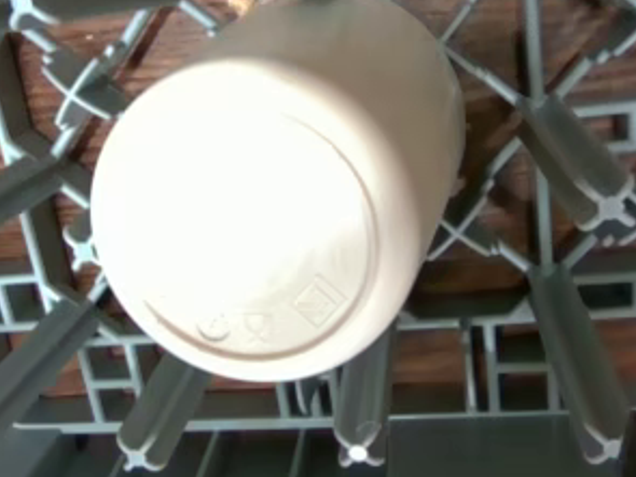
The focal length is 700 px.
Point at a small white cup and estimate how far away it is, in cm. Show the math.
Location: (255, 210)
Endpoints: (191, 64), (393, 317)
Span in the image = √((393 - 191)² + (317 - 64)²) = 324 px
Actual span ≈ 5.1 cm
Depth = focal length × actual span / span in the image = 700 × 5.1 / 324 = 11.0 cm
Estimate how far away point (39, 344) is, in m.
0.217
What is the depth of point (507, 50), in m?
0.206
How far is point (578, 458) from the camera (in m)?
0.207
